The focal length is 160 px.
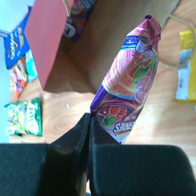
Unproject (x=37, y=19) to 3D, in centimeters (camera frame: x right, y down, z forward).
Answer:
(-13.0, -16.9, 33.7)

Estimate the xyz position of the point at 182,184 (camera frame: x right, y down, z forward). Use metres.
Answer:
(0.015, 0.016, 0.029)

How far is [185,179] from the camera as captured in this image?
0.029m

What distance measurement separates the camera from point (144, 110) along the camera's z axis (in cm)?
30.9

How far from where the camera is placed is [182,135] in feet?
0.854

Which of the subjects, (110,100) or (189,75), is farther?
(189,75)

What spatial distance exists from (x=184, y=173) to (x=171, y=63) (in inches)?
11.24

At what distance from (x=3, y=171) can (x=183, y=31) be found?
311 millimetres

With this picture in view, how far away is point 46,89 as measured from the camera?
0.265 meters

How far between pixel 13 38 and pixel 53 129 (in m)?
0.535

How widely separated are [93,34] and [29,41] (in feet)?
0.528

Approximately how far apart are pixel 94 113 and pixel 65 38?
1.280 feet

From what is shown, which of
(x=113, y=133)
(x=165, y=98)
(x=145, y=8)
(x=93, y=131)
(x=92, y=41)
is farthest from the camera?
(x=92, y=41)

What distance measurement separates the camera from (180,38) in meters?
0.273

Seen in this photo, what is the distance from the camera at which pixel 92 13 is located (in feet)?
1.393

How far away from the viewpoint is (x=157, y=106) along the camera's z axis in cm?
29.2

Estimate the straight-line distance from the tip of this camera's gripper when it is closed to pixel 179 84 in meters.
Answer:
0.179

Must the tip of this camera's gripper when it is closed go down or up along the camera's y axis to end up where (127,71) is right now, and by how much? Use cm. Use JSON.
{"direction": "up", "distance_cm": 4.0}

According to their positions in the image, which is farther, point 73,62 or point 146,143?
point 73,62

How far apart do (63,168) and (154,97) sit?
0.911 feet

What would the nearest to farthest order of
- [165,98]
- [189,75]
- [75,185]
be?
[75,185]
[189,75]
[165,98]

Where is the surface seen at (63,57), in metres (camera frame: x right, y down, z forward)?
(-0.095, -0.111, 0.431)

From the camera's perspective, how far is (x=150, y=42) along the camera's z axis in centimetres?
12.7

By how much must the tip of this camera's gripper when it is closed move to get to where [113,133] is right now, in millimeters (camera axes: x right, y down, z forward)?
(21, 15, 1)

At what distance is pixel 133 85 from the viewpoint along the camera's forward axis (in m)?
0.136

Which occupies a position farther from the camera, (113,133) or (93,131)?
(113,133)

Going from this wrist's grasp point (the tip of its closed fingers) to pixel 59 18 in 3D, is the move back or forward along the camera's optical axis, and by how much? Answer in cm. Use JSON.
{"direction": "forward", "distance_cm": 8.8}
